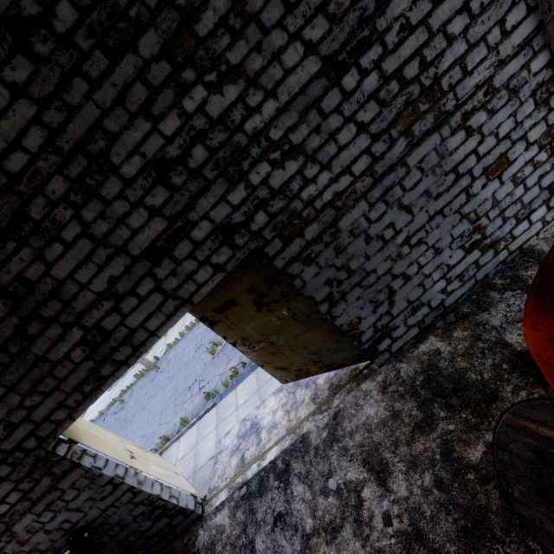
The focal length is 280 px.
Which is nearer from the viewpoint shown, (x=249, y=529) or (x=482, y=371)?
(x=482, y=371)

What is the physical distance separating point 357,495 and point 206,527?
4046mm

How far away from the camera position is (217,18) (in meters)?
3.48

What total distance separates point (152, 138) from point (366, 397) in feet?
19.9

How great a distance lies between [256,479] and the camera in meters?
6.34

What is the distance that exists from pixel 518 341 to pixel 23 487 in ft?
31.1

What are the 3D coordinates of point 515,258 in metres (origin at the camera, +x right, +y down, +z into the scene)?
(4.82, -0.38, 5.60)

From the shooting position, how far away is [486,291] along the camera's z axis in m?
5.57

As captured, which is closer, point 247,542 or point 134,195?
point 134,195

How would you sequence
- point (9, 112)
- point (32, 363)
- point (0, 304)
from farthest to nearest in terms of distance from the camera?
point (32, 363) → point (0, 304) → point (9, 112)

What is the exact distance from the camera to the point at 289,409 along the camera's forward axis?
7270 millimetres

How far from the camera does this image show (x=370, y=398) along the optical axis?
5.75 metres

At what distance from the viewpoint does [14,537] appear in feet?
19.1

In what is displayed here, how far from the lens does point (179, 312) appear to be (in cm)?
475

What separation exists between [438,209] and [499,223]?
1.42m

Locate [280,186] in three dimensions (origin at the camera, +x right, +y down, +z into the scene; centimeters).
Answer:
(5, -141, 433)

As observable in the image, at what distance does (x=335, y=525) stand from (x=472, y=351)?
3780 millimetres

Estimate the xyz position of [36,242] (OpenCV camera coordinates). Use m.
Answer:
(-3.45, -0.49, 3.98)

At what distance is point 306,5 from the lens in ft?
11.8

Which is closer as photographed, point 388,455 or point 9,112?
point 9,112

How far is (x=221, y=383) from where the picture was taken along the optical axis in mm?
11180

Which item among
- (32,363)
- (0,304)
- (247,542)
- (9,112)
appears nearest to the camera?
(9,112)

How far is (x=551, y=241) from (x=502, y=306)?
167 cm
